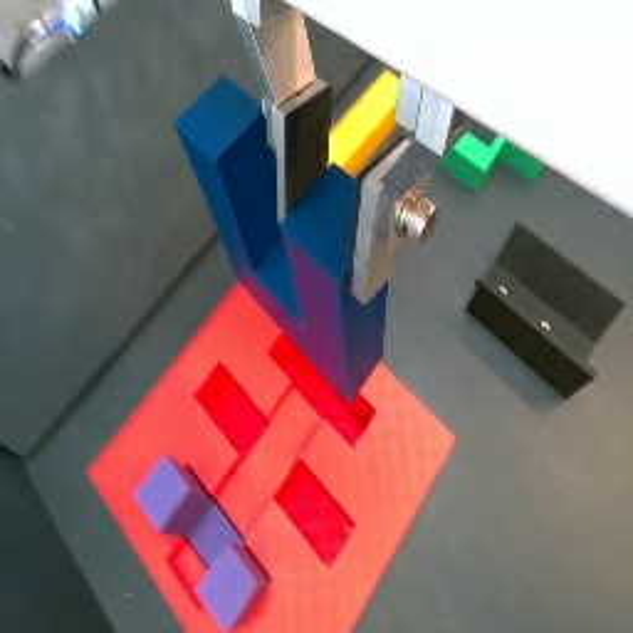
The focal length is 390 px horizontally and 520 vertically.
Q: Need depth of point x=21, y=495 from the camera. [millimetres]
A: 370 mm
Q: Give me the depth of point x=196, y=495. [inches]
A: 11.6 in
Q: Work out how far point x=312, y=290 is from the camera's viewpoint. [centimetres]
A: 16.8 cm
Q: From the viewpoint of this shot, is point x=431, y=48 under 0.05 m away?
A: no
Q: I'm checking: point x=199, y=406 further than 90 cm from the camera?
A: no
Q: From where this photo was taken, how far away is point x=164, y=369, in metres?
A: 0.428 m
